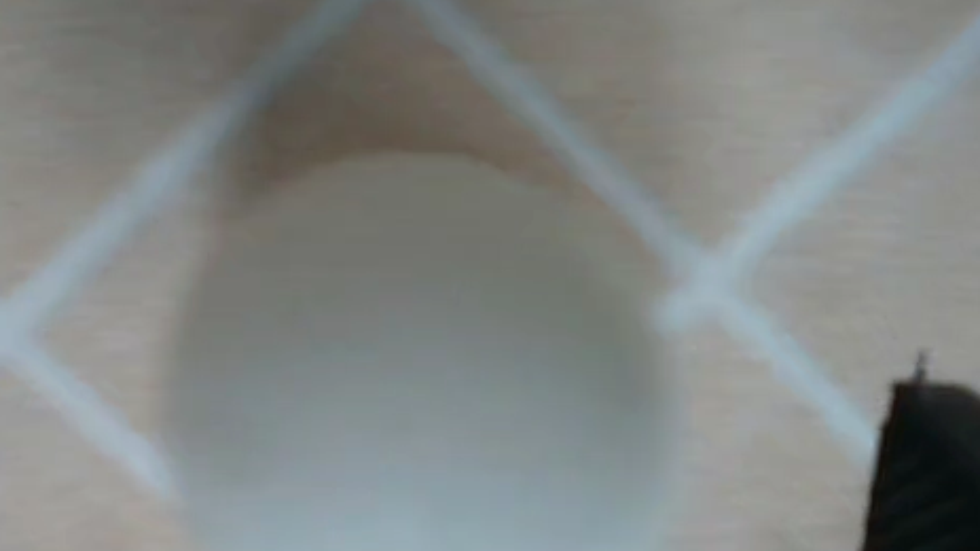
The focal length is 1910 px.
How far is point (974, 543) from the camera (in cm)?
9.8
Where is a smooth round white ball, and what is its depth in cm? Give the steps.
Position in the image: (422, 412)
Endpoints: (166, 422), (678, 422)
Apparent size = 678 - 166 = 512 px
True size ~ 3.7 cm
Distance from the camera = focal length * true size / apparent size = 1910 * 3.7 / 512 = 13.8 cm
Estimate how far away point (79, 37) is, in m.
0.157
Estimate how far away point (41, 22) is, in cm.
15.6
